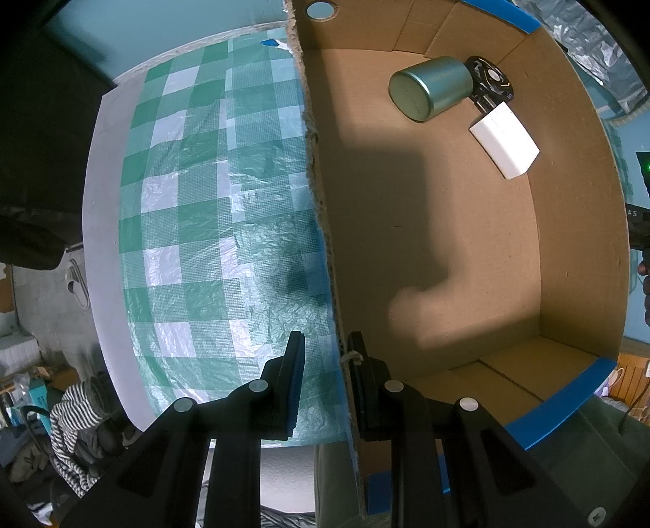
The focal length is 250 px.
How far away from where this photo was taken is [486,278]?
17.7cm

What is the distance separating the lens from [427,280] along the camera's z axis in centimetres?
17.3

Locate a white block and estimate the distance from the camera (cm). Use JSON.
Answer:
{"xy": [506, 140], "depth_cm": 14.2}

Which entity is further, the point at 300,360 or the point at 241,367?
the point at 241,367

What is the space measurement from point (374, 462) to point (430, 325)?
4.38 inches

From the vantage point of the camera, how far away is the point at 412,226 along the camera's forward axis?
0.170 meters

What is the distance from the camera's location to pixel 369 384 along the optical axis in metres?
0.080

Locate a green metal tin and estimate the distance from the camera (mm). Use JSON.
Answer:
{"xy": [429, 87], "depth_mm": 123}

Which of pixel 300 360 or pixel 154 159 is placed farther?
pixel 154 159

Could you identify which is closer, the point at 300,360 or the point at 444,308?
the point at 300,360

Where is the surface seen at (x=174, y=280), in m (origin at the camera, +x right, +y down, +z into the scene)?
(-0.112, 0.006, 0.164)

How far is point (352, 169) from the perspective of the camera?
165 mm

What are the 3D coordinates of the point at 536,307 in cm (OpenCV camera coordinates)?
(21.7, 3.5, 18.2)

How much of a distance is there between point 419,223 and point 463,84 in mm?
123

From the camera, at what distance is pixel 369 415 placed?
0.069 meters

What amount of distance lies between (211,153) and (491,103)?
245 millimetres

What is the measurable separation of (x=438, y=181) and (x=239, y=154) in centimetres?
15.2

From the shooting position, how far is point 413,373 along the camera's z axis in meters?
0.177

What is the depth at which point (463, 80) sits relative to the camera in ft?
0.411
